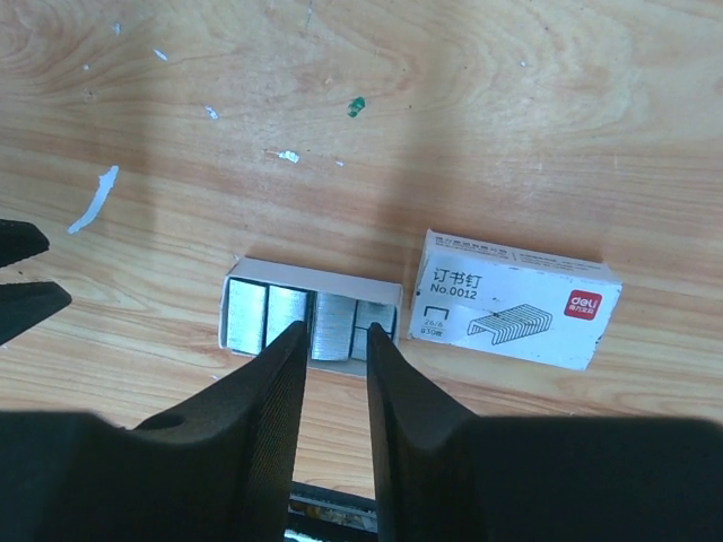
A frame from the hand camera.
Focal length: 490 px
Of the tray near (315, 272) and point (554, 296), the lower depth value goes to point (554, 296).
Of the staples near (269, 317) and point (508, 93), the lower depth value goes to point (508, 93).
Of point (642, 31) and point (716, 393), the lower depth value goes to point (642, 31).
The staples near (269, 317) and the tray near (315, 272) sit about 2.1 cm from each other.
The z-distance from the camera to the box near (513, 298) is 13.8 cm.
